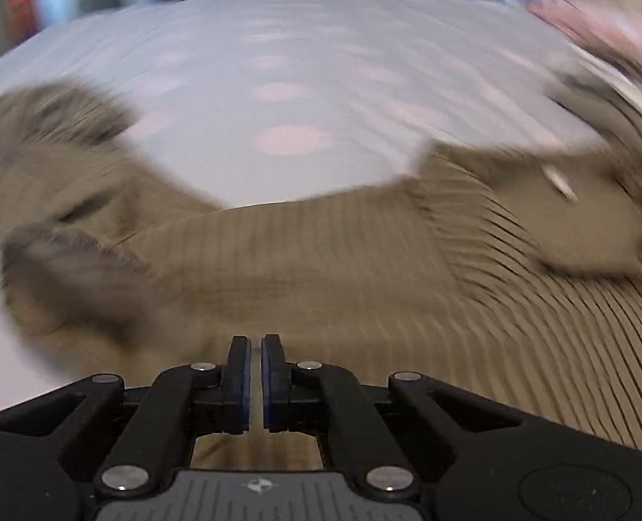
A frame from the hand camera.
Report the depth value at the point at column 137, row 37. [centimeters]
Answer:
86.4
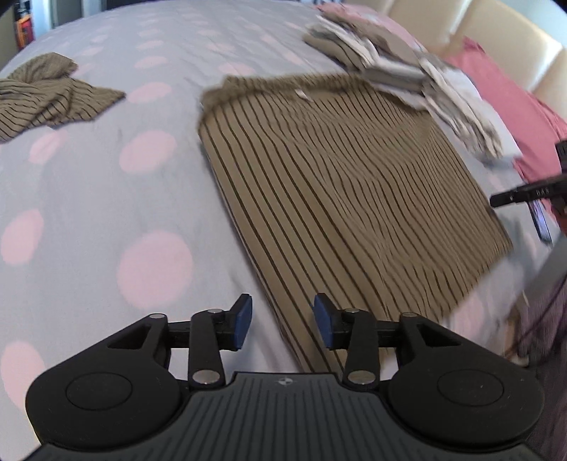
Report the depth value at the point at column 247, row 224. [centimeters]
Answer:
24.0
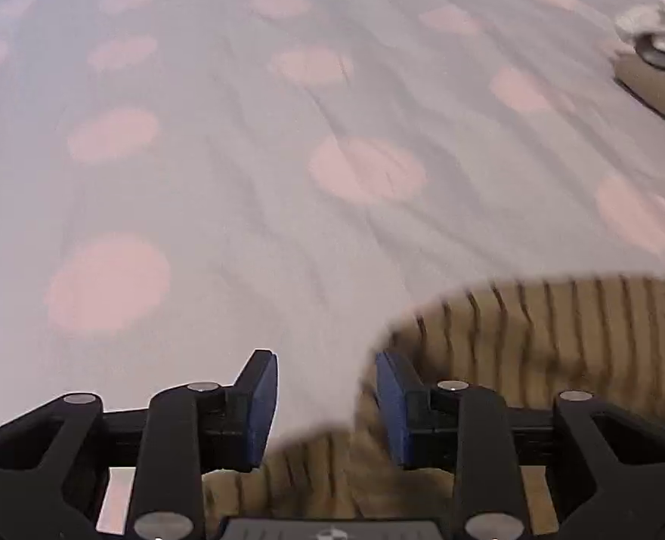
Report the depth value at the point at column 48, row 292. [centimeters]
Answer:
28.3
